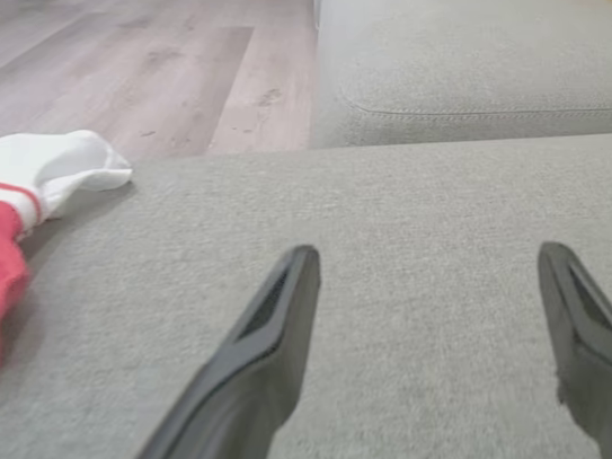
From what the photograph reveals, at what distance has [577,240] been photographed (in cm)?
23.7

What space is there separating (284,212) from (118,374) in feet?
0.378

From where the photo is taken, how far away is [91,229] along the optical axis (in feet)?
0.963

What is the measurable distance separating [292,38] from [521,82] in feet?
5.550

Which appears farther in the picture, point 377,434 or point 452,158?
point 452,158

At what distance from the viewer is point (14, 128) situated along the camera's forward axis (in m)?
1.465

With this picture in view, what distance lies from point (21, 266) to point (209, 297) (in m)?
0.068

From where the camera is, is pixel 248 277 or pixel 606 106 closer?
pixel 248 277

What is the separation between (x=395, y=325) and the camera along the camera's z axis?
207 millimetres

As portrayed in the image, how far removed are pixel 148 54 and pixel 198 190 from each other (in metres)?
1.804

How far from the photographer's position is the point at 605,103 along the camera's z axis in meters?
0.519

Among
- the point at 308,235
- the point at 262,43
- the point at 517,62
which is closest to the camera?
the point at 308,235

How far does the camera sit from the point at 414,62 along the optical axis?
1.943 ft

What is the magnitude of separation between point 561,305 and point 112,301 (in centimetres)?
19.4

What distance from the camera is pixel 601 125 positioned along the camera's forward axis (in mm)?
525

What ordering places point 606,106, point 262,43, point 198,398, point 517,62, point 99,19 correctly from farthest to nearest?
point 99,19 > point 262,43 > point 517,62 > point 606,106 > point 198,398

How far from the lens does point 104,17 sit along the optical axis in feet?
8.110

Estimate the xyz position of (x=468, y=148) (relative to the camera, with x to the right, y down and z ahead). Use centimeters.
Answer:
(11.1, -5.6, 36.5)

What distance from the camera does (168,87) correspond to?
5.479 feet

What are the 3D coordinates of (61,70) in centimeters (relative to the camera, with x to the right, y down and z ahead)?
(-73.0, -48.7, 184.8)

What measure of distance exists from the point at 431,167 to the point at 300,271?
251 millimetres

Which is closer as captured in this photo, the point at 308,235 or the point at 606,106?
the point at 308,235

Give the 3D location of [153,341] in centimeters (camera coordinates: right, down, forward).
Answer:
(-5.3, 4.1, 21.6)
